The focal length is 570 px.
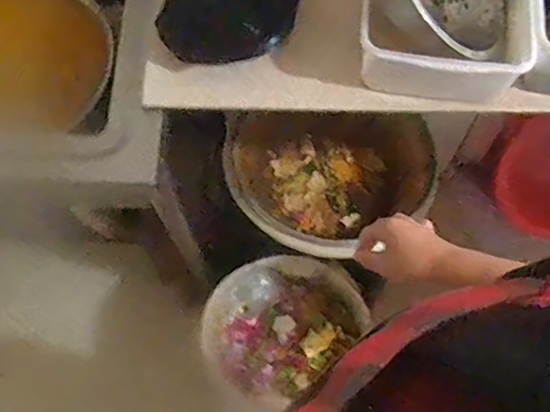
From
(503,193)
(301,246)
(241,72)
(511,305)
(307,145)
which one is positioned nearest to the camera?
(511,305)

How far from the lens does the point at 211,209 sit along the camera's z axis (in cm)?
124.6

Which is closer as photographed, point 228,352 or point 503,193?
point 228,352

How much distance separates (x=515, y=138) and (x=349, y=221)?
0.472 meters

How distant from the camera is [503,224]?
4.991 ft

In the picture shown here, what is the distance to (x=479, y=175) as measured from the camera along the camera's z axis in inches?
57.79

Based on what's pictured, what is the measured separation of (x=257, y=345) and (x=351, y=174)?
1.375ft

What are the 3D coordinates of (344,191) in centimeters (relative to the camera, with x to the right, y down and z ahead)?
(14.4, -3.0, 117.5)

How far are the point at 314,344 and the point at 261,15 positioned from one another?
733 mm

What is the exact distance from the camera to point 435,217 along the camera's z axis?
1.606m

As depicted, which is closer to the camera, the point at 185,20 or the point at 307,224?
the point at 185,20

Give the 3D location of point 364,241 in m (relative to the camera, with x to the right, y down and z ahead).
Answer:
(0.102, 0.041, 0.639)

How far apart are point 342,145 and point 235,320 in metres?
0.437

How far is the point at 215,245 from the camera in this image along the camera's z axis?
4.180 ft

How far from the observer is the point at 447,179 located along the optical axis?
1515 mm

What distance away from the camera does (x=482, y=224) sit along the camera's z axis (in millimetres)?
1551

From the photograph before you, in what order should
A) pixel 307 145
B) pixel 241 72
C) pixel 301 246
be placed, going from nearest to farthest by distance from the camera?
1. pixel 241 72
2. pixel 301 246
3. pixel 307 145

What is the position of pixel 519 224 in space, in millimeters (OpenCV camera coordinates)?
(658, 51, 1489)

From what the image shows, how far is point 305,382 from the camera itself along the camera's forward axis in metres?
1.216

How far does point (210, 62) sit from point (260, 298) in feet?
2.021

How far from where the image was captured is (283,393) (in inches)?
47.10

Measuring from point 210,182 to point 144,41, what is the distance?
19.14 inches
